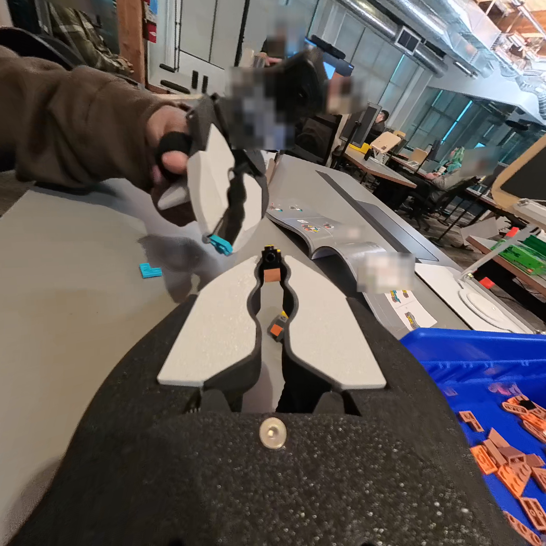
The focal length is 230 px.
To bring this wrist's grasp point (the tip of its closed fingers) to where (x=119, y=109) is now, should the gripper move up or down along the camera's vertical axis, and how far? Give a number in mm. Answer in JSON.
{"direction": "up", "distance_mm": 148}

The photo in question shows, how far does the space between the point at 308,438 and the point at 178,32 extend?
6.009 meters

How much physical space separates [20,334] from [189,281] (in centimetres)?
11.7

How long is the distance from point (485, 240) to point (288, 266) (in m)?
1.938

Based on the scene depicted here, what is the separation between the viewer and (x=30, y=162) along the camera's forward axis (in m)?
0.230

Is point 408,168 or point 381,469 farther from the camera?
point 408,168

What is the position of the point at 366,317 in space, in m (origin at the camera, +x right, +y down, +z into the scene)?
(0.035, 0.017, 0.087)

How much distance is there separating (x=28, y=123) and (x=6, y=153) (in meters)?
0.050

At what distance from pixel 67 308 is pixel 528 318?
3799 millimetres

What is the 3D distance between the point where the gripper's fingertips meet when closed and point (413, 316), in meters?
0.255

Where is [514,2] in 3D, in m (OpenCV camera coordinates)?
(3.440, -3.857, 3.266)

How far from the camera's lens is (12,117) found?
22.0 cm

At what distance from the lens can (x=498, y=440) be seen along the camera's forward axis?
0.202 metres

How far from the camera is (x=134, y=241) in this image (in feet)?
0.789

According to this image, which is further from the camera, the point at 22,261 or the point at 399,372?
the point at 22,261

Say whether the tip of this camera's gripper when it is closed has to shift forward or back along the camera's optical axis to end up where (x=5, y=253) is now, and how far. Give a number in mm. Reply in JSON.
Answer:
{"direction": "forward", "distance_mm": 38}

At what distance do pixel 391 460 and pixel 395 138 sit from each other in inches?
129.04

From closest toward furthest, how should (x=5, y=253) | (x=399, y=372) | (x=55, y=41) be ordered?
1. (x=399, y=372)
2. (x=5, y=253)
3. (x=55, y=41)

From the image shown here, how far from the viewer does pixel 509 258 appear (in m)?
1.279

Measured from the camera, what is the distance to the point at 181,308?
0.088m

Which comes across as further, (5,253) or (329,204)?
(329,204)

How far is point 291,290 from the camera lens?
0.100 metres

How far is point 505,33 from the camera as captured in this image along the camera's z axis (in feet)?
12.899

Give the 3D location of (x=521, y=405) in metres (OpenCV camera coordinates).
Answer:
(0.266, 0.142, 0.245)

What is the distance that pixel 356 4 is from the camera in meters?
4.448

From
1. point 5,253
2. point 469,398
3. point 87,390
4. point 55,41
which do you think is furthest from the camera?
point 55,41

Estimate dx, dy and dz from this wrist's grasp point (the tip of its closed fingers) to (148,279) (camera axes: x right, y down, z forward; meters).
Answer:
(-0.115, 0.014, 0.068)
